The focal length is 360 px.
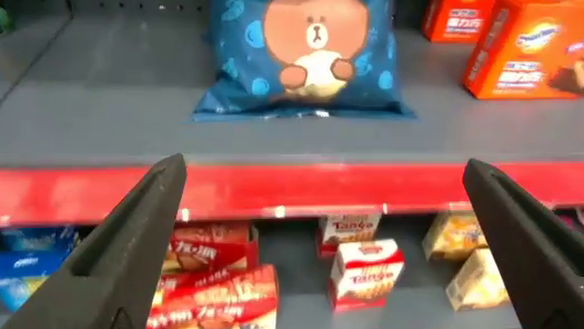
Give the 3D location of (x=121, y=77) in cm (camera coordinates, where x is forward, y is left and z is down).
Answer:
(38.6, 17.7, -9.1)

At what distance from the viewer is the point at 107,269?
0.252 feet

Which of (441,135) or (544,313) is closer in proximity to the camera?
(544,313)

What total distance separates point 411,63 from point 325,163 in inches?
9.37

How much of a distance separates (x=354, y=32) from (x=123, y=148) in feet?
0.730

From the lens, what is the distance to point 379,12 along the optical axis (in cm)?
33.2

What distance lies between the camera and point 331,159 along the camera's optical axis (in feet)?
1.032

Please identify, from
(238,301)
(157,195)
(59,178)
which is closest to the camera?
(157,195)

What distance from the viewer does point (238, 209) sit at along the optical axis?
1.013 ft

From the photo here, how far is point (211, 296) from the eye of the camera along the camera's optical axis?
54.8cm

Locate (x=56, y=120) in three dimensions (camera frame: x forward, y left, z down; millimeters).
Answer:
(325, 207, -38)

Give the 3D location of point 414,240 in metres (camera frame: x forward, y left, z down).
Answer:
(0.765, -0.264, 0.163)

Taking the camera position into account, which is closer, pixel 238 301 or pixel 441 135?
pixel 441 135

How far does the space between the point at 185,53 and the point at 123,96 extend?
105 millimetres

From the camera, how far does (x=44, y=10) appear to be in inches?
18.86

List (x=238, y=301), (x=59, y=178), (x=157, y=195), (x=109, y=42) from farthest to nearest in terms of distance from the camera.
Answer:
(x=238, y=301) → (x=109, y=42) → (x=59, y=178) → (x=157, y=195)

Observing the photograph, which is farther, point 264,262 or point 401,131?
point 264,262

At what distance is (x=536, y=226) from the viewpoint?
0.294 feet

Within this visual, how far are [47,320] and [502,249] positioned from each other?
107 millimetres

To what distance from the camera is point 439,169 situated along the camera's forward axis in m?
0.323

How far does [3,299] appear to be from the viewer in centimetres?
54.9

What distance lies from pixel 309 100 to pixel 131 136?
16.2 centimetres

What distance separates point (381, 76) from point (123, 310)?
32.1 centimetres
